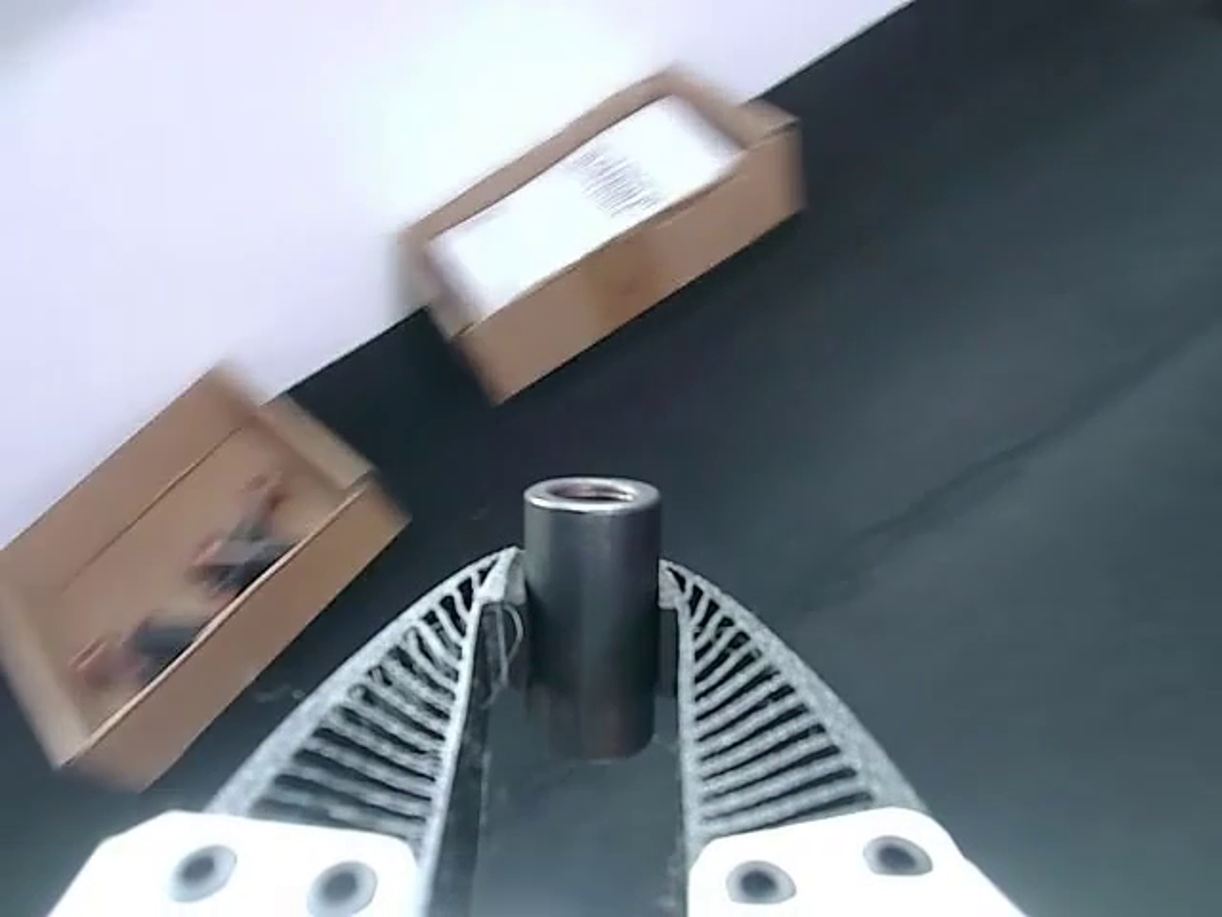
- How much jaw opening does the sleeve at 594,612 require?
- 0.018 m.
